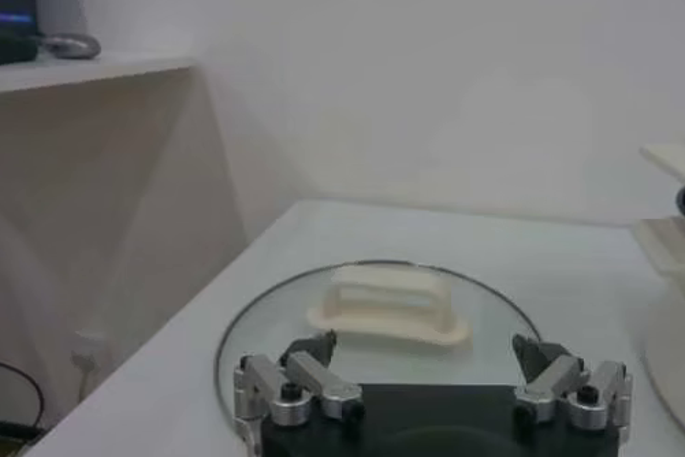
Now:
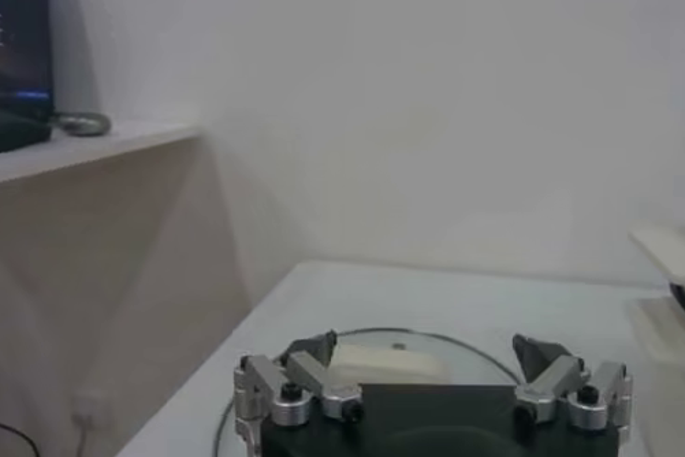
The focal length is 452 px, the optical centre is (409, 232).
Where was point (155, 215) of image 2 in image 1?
[149, 152]
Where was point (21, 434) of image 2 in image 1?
[22, 373]
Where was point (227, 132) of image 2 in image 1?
[223, 63]
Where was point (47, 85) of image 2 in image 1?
[30, 9]
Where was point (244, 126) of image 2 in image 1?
[240, 57]
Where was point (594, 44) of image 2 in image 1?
out of view
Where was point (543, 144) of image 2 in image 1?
[549, 80]
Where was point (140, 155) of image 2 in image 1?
[132, 87]
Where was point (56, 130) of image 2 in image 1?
[42, 52]
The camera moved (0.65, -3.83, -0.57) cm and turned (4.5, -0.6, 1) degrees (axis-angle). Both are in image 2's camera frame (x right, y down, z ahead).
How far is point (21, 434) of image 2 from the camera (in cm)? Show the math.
Same point in image 1: (22, 373)
Lens distortion: small
With the camera's turn undone = (22, 373) rotated by (-4.5, 0.6, -1) degrees = (22, 418)
Parallax in y = 418 − 434 = -16 px
Pixels from centre = 418 − 232 = 186 px
Depth = (focal length × move down − pixels from centre × move ahead) / parallax = (452 × (-3.83) − 186 × (-0.57)) / (-16) = (-1731.16 − (-106.02)) / (-16) = -1625.14 / (-16) = 101.6 cm
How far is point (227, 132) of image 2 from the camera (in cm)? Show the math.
Same point in image 1: (223, 63)
Lens distortion: small
With the camera's turn undone = (223, 63) rotated by (-4.5, 0.6, -1) degrees = (231, 106)
Parallax in y = 106 − 132 = -26 px
Pixels from centre = 106 − 232 = -126 px
Depth = (focal length × move down − pixels from centre × move ahead) / parallax = (452 × (-3.83) − (-126) × (-0.57)) / (-26) = (-1731.16 − 71.82) / (-26) = -1802.98 / (-26) = 69.3 cm
